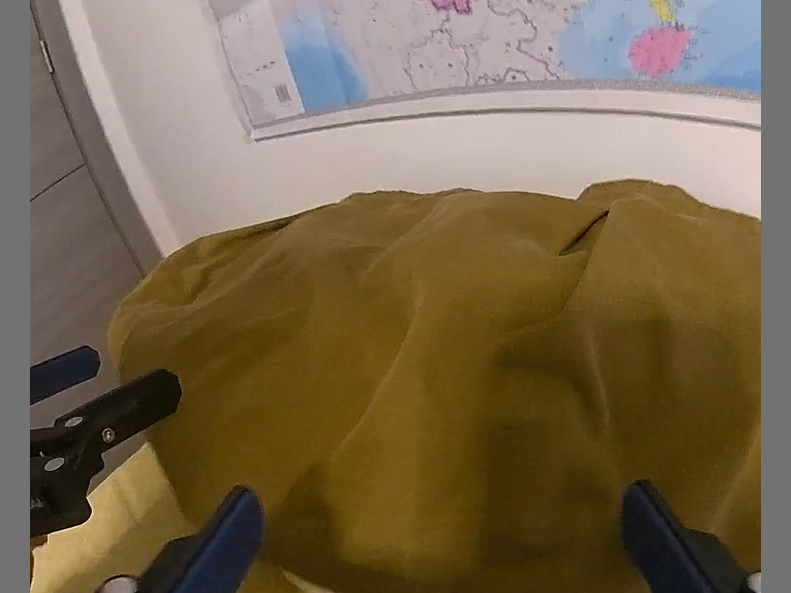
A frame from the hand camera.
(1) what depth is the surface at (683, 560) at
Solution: ~6.5 cm
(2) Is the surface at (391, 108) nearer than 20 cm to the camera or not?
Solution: no
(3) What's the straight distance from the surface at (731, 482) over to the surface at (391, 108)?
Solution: ~34.8 cm
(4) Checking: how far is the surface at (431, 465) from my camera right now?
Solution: ~11.8 cm
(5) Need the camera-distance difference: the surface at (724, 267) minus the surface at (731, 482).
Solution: ~4.7 cm
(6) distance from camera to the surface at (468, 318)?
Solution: ~13.9 cm
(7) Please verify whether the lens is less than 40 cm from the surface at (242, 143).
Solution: no
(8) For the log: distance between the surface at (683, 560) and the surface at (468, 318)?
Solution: ~9.0 cm
